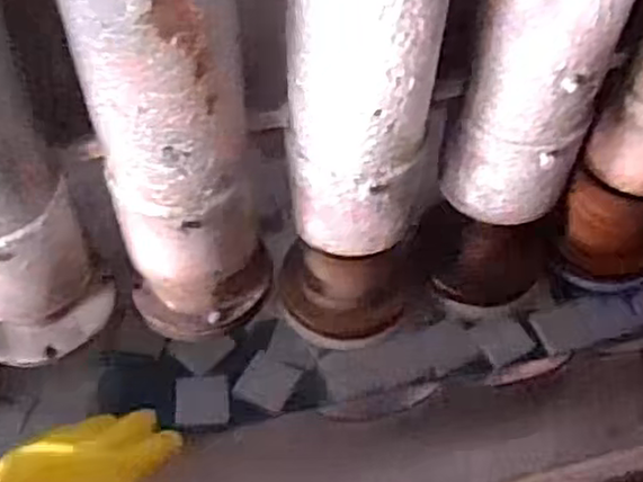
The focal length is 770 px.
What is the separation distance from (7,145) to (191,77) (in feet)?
0.40

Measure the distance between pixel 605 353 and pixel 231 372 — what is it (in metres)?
0.35

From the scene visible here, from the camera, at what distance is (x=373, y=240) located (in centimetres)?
58.6

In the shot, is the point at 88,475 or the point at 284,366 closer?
the point at 88,475

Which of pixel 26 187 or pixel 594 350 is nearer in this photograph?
pixel 26 187

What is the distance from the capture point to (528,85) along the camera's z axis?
0.51m

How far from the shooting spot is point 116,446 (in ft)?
1.67

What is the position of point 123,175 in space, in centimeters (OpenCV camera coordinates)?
(-12.8, -4.2, 49.1)

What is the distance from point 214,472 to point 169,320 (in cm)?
15.2

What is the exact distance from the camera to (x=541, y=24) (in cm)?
47.8

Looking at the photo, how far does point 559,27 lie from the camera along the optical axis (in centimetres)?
47.6

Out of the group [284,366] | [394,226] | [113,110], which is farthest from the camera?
[284,366]

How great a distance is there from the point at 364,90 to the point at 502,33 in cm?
10.2

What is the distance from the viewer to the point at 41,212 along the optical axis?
49.7cm

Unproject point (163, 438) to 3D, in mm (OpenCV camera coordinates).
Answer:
(-114, 143, 555)

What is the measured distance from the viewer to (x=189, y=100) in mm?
441

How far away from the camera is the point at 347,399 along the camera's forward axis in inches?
27.64

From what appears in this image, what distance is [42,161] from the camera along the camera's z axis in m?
0.48

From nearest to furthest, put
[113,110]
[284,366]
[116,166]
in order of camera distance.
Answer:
[113,110], [116,166], [284,366]

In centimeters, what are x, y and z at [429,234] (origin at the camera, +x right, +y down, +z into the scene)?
(10.0, -0.6, 71.1)

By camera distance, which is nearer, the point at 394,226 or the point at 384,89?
the point at 384,89

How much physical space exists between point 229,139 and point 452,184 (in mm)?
204

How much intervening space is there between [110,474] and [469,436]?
341 mm
